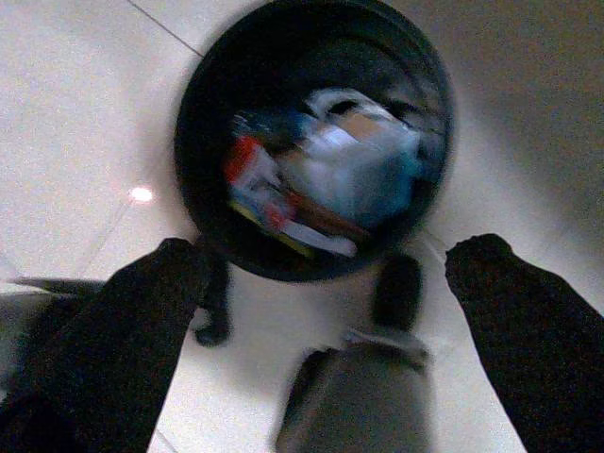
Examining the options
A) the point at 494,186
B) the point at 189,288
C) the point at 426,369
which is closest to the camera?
the point at 189,288

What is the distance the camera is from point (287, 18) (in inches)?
15.07

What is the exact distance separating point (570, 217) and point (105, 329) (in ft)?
1.90

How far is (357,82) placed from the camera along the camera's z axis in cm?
43.9

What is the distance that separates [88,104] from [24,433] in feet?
2.39

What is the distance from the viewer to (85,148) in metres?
0.67

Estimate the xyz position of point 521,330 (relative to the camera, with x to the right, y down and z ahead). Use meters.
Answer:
(0.043, 0.022, 0.076)

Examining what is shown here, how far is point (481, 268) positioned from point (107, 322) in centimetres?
8.1

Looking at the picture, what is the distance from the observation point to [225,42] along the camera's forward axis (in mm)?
380

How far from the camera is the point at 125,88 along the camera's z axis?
64.2cm

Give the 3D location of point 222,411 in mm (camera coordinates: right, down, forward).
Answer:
(-134, 313, 627)

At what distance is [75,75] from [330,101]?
19.81 inches

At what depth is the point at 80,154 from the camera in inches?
26.32

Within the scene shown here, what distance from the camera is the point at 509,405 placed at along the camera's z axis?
0.08m

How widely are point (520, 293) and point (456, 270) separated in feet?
0.08

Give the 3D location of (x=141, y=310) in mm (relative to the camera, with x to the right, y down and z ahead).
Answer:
(-31, 17, 73)

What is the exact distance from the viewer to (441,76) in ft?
1.04

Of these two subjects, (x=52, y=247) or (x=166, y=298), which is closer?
(x=166, y=298)

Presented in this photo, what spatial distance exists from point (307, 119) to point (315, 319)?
302 mm

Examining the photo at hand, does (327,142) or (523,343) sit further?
(327,142)

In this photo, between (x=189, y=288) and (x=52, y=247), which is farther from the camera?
(x=52, y=247)

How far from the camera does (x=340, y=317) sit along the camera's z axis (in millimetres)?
575

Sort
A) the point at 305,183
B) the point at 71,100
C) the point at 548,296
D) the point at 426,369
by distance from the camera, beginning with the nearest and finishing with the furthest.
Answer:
the point at 548,296
the point at 426,369
the point at 305,183
the point at 71,100
